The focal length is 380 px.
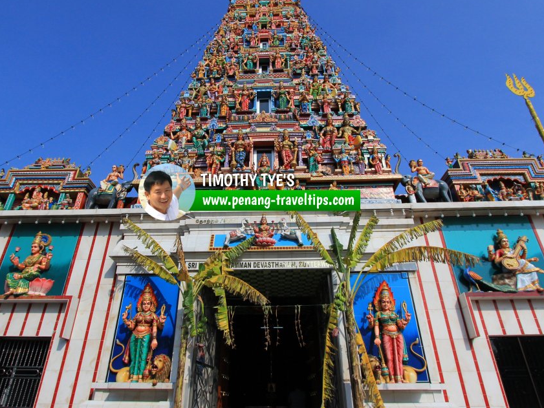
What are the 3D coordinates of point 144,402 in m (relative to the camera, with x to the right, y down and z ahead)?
(-3.63, 5.61, 10.72)

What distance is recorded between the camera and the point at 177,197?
13502mm

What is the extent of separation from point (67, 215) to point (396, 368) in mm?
11940

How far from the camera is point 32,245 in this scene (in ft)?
42.8

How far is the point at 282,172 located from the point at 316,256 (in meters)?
4.87

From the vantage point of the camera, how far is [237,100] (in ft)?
62.8

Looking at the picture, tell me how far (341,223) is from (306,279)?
2252 millimetres

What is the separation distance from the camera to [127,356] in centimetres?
1121

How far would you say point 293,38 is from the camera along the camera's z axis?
23741 mm

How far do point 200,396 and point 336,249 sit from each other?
19.5ft

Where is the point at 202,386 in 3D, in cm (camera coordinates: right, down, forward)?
(-210, 545, 1141)

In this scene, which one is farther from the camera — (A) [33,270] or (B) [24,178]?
(B) [24,178]

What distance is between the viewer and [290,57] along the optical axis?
72.8 ft

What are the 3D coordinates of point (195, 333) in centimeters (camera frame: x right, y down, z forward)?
(-201, 336, 986)

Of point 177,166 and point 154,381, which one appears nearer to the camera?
point 154,381

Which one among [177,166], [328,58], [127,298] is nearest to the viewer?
[127,298]

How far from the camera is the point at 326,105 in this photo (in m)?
18.7

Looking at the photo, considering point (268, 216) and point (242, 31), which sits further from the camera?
point (242, 31)

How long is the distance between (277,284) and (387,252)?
4.34 meters

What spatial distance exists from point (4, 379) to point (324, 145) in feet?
47.2

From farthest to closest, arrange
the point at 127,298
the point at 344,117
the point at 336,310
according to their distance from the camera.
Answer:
the point at 344,117
the point at 127,298
the point at 336,310

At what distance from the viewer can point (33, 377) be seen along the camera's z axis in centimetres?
1131

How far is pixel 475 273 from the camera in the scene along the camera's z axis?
12.5 metres
